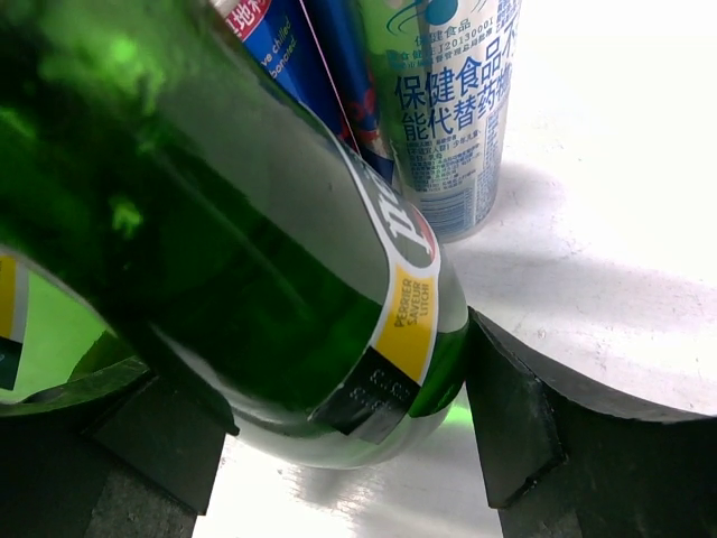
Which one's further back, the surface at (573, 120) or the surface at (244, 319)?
surface at (573, 120)
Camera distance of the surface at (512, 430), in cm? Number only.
9.6
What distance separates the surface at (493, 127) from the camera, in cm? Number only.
13.1
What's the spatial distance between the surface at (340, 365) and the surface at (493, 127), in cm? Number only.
8.9
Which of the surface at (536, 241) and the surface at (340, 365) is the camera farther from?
surface at (536, 241)
